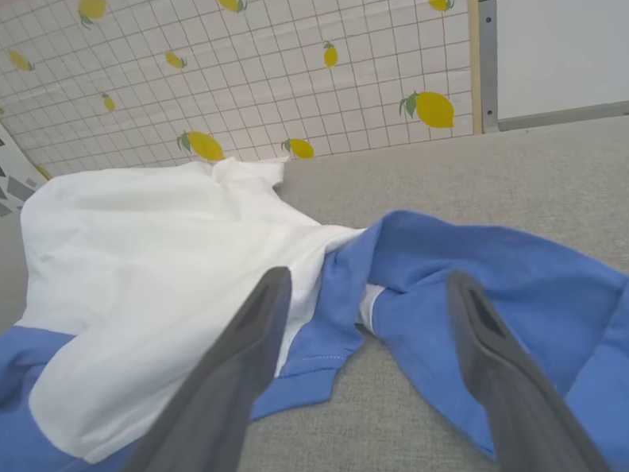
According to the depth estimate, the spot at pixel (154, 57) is 37 inches from the camera.
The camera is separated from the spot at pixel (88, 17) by 36 inches.
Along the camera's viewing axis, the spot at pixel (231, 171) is 15 inches out.
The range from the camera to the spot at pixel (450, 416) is 7 inches.
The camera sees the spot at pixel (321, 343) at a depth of 9 inches.
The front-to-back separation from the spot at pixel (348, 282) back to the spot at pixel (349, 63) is 25 inches.
